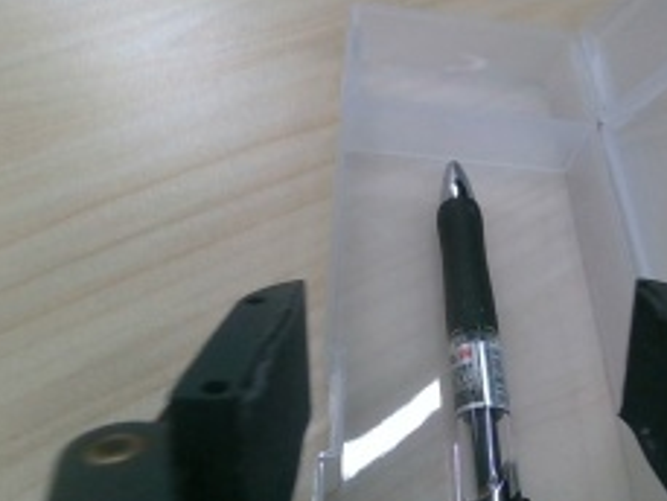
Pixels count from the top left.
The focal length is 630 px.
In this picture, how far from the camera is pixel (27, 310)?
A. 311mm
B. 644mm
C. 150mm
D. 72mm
C
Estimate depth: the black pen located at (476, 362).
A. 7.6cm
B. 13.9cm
B
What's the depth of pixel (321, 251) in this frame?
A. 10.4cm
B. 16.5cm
B
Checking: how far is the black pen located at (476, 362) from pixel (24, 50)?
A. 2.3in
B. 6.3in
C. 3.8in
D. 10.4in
B
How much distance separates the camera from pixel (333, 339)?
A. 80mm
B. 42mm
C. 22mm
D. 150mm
D
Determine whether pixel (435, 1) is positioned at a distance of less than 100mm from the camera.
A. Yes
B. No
B
